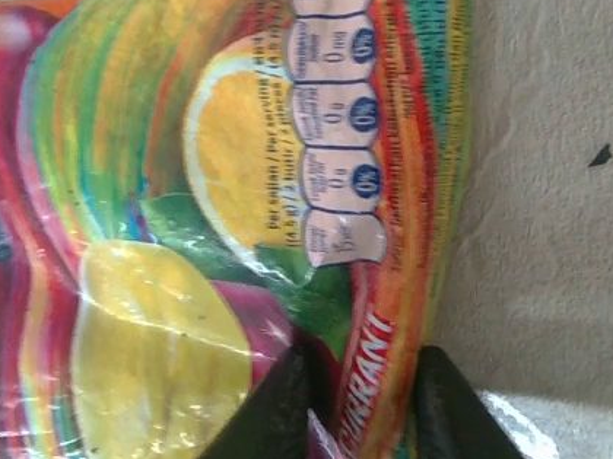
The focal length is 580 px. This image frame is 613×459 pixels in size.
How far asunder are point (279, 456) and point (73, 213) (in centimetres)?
4.7

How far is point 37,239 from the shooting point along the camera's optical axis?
0.093 m

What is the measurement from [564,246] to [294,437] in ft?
0.152

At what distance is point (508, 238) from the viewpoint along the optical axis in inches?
3.36

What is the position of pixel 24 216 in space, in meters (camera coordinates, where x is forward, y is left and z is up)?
(0.093, 0.043, 0.002)

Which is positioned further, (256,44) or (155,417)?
(155,417)

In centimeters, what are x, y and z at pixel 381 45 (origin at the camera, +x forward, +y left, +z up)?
(6.9, -0.9, 2.3)

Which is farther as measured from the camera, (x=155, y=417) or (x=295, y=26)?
(x=155, y=417)

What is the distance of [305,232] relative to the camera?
0.077 m

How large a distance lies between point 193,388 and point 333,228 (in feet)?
0.117

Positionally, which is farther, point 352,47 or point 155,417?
point 155,417

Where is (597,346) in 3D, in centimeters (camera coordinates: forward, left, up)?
(8.4, -4.4, -1.8)

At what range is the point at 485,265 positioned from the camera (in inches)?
3.49

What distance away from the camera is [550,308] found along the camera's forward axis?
86 mm

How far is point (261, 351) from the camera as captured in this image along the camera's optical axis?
87mm

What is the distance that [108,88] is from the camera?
0.083m

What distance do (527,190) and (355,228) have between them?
0.027 m

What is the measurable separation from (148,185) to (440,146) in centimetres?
4.1

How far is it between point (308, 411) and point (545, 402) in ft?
0.125

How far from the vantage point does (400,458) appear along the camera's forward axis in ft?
0.280

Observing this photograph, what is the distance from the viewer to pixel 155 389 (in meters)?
0.094
